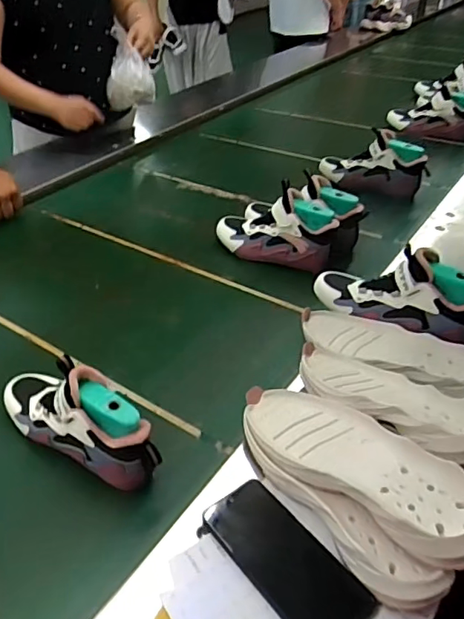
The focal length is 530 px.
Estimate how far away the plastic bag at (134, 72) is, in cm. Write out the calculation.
Endpoints: (116, 23), (116, 111)
Actual size ≈ 22.2 cm
Size in the image = 111 - 23 = 88 px
Depth = focal length · actual size / size in the image = 530 · 22.2 / 88 = 133.7 cm
